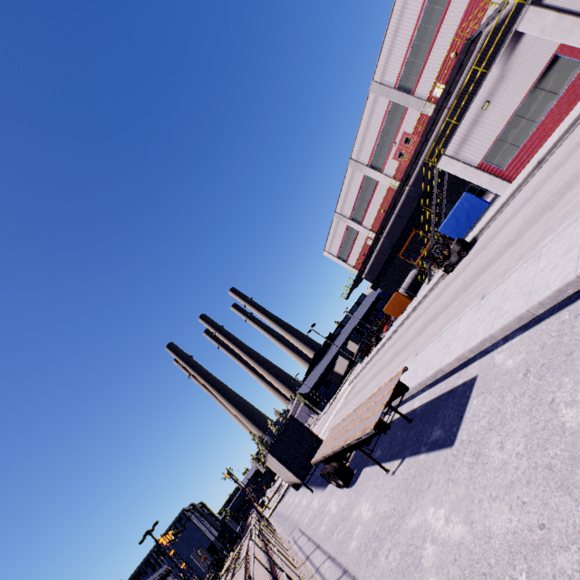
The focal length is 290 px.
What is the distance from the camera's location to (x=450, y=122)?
26.4 metres

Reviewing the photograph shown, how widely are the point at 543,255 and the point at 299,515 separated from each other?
66.5 ft

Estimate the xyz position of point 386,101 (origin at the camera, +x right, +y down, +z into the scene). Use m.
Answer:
(9.51, -18.61, 28.56)

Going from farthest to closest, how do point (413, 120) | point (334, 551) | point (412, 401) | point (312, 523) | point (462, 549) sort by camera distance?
point (413, 120), point (312, 523), point (412, 401), point (334, 551), point (462, 549)

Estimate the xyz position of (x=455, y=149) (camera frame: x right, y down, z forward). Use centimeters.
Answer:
(1180, -1005, 2069)

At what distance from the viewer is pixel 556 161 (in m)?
13.2

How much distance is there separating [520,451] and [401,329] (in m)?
24.8

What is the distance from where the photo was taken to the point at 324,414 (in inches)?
2442

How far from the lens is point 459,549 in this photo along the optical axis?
4.54 m

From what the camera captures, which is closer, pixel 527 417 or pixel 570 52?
pixel 527 417

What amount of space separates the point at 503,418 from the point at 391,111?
3152 cm

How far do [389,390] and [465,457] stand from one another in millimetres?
2478

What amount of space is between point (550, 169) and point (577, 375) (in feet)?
43.9

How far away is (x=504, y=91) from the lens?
17312 mm

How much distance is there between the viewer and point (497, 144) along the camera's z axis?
19.2m

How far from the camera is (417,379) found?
1123 centimetres

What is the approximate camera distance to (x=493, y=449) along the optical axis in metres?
5.42

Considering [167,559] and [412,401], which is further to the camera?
[167,559]

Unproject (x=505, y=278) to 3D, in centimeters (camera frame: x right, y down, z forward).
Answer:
(666, -35, 897)

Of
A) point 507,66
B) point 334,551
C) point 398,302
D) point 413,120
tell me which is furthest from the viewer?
point 398,302

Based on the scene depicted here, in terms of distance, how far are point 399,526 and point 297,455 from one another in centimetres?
1256

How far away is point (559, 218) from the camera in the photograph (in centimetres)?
877
